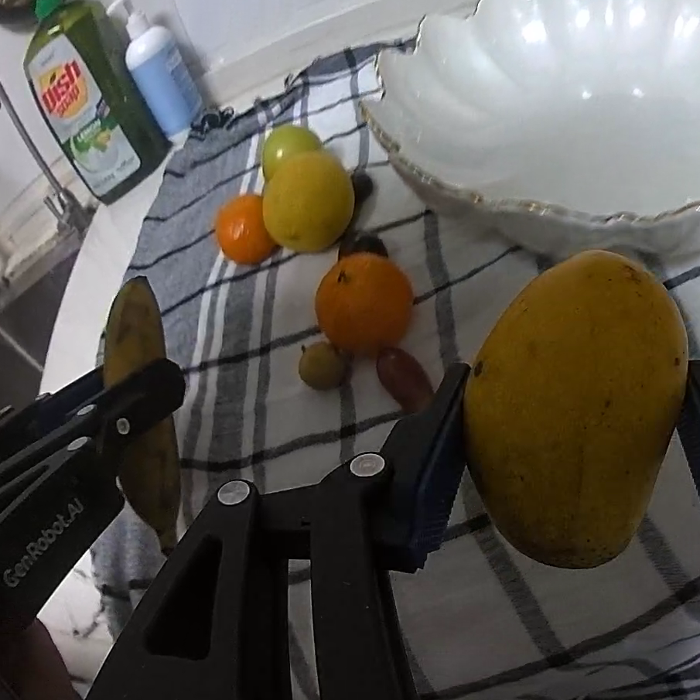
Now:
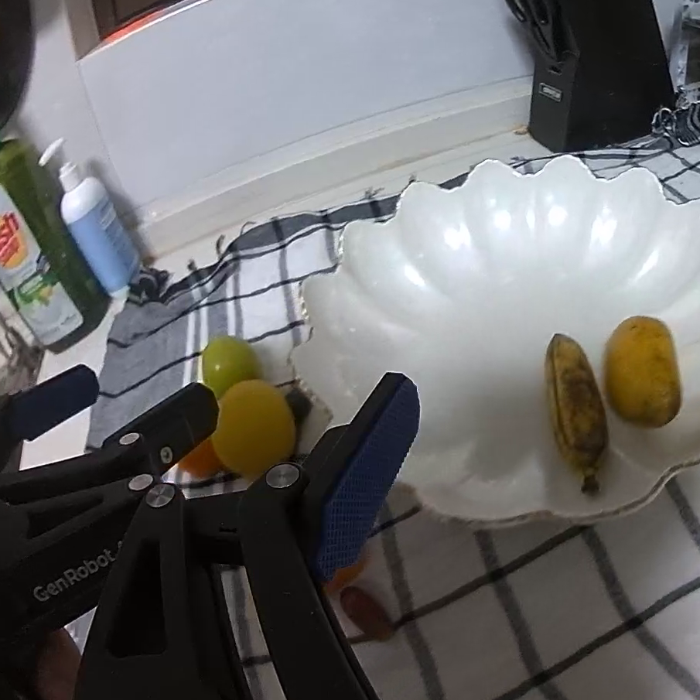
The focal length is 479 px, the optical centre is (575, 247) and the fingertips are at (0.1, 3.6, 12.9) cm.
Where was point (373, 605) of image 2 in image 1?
[414, 370]
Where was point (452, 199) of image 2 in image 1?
[532, 1]
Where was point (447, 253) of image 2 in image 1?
[524, 47]
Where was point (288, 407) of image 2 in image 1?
[350, 182]
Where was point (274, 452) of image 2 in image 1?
[329, 219]
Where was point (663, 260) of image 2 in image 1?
out of view
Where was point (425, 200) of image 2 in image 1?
out of view
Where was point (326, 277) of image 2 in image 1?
[402, 54]
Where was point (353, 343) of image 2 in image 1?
[425, 114]
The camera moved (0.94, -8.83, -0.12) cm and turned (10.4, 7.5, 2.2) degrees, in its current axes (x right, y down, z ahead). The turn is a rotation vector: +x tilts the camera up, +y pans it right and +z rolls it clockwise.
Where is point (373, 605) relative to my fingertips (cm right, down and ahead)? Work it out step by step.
Same point in image 1: (414, 370)
Lens distortion: too large to triangulate
Depth by eye ≈ 16.8 cm
Right of the camera ≈ -9.8 cm
Down from the camera ≈ 17.4 cm
Offset = (right, down, depth) - fingertips = (-9.8, 17.4, 16.8) - (0.1, 3.6, 12.9) = (-9.9, 13.8, 3.9) cm
Would the fingertips close on that exact spot? no
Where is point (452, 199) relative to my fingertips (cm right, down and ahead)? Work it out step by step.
Same point in image 1: (532, 1)
Lens distortion: too large to triangulate
Depth by eye ≈ 36.4 cm
Right of the camera ≈ -9.6 cm
Down from the camera ≈ -3.7 cm
Offset = (right, down, depth) - fingertips = (-9.6, -3.7, 36.4) - (0.1, 3.6, 12.9) = (-9.7, -7.3, 23.5) cm
Would the fingertips close on that exact spot? no
